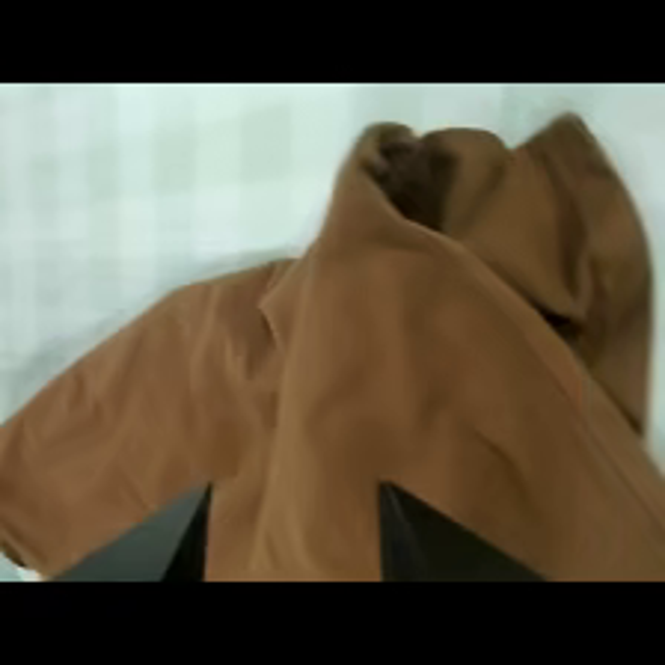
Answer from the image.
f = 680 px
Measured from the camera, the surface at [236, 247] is 16 in away.
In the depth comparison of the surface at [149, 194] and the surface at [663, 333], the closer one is the surface at [663, 333].
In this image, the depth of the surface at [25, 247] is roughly 22 in.
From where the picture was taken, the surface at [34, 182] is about 21 in away.
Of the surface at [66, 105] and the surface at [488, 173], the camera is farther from the surface at [66, 105].
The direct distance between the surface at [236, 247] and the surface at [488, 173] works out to 7 in.
